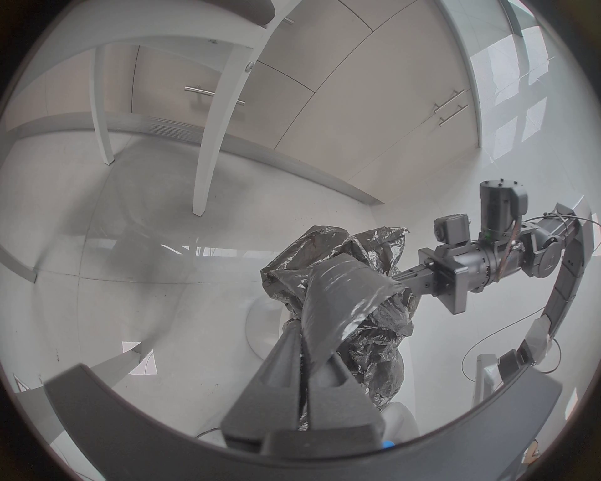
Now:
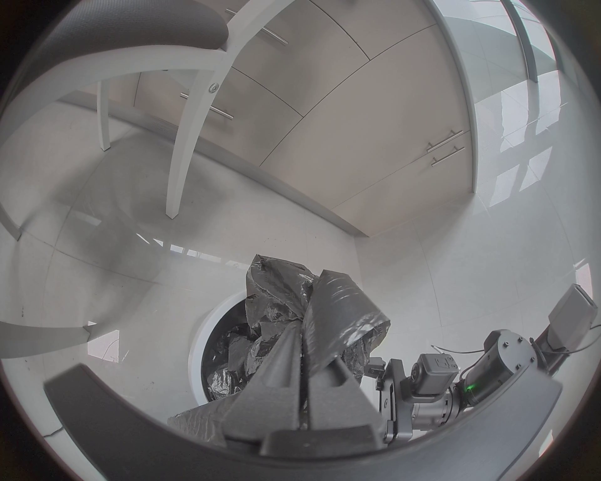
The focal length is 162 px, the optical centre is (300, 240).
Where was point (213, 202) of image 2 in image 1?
[236, 192]
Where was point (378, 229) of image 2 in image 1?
[393, 195]
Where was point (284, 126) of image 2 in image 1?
[296, 104]
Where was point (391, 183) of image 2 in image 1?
[403, 146]
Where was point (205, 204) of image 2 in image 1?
[228, 196]
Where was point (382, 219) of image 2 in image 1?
[396, 184]
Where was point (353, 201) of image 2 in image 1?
[368, 170]
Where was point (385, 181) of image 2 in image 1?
[397, 146]
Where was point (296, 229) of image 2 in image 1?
[317, 205]
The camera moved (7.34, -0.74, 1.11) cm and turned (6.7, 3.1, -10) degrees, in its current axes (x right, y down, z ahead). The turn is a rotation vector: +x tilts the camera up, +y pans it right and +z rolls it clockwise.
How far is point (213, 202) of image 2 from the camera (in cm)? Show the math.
Same point in image 1: (236, 192)
Lens distortion: too large to triangulate
Estimated depth ≈ 47.4 cm
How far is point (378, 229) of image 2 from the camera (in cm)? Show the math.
Same point in image 1: (393, 195)
Lens distortion: too large to triangulate
Estimated depth ≈ 91.0 cm
